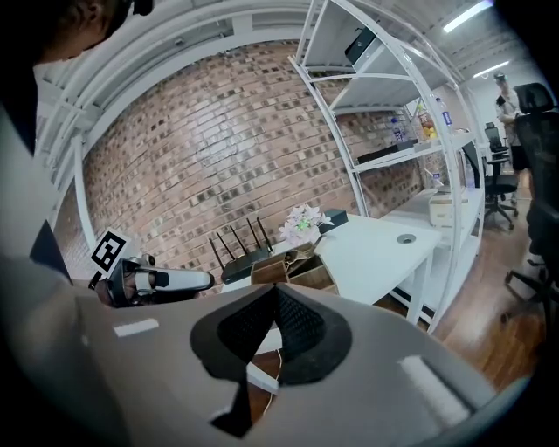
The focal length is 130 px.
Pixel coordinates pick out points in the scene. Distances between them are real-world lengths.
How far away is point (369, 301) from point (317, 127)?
91.4 cm

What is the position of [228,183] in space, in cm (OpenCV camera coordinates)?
(-28.7, -21.4, 72.8)

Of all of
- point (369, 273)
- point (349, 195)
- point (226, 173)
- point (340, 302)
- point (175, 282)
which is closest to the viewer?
point (340, 302)

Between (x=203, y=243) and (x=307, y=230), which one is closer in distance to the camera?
(x=307, y=230)

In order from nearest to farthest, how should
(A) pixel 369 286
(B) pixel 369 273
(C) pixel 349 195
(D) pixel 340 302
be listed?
(D) pixel 340 302 → (A) pixel 369 286 → (B) pixel 369 273 → (C) pixel 349 195

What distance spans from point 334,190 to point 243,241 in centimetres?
65.6

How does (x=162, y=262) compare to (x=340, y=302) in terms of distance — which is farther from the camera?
(x=162, y=262)

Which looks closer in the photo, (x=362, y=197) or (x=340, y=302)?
(x=340, y=302)

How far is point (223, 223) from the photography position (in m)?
0.757

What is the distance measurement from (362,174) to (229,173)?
0.869 meters

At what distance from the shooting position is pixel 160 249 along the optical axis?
735 millimetres

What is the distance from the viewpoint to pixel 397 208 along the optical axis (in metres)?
0.802

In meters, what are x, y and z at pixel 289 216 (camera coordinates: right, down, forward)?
(0.050, -0.019, 0.560)

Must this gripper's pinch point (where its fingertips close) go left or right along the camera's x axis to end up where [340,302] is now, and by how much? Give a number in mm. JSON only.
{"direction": "right", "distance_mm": 47}

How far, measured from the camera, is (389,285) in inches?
9.22

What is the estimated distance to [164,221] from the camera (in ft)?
2.344

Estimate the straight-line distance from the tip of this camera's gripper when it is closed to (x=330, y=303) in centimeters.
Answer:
5.3

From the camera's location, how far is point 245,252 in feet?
2.361

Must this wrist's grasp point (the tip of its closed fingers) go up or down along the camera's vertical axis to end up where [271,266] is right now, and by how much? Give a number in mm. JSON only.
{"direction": "down", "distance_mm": 72}

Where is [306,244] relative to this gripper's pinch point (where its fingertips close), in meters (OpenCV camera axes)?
(0.092, 0.021, 0.282)

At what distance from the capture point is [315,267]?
324 millimetres

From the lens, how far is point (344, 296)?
0.275m

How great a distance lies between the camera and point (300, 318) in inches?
2.82

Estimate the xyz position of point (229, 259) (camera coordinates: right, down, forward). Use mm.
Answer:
(-309, 250, 795)

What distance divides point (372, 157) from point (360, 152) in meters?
0.232

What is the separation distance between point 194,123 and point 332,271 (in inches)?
42.41

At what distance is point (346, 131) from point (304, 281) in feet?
3.147
